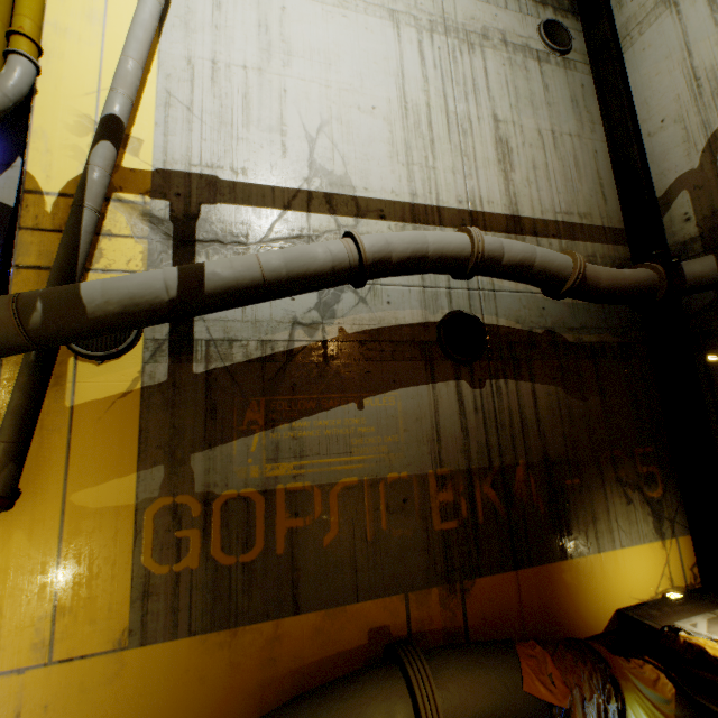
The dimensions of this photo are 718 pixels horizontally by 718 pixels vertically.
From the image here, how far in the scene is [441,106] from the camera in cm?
619

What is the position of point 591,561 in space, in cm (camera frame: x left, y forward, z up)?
(-342, 527, -297)

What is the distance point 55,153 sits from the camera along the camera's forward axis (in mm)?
4348

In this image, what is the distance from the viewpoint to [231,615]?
3.92 meters

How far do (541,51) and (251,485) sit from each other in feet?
31.4

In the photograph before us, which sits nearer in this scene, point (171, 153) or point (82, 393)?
point (82, 393)

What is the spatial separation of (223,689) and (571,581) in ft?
15.3

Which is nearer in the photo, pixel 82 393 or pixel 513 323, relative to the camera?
pixel 82 393

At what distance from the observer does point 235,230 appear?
4.77 meters

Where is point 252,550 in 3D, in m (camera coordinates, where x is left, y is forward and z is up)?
(1.21, 4.10, -2.19)

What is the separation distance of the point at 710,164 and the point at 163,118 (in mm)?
8292

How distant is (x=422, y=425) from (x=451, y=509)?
1.18 m

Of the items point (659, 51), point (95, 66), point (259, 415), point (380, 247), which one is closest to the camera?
point (380, 247)

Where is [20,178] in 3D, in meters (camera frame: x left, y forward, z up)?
(4.25, 4.51, 2.26)

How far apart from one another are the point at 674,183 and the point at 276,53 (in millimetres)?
6973

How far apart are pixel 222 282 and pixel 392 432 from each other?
2825 millimetres

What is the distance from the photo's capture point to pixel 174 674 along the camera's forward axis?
12.1 feet

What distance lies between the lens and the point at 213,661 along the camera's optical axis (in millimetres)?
3801

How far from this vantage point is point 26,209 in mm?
4145

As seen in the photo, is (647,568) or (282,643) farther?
(647,568)

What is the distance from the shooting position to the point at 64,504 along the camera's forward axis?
371 cm

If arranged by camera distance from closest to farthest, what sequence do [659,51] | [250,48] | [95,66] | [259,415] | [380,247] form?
[380,247], [259,415], [95,66], [250,48], [659,51]

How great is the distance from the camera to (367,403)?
4.80 meters
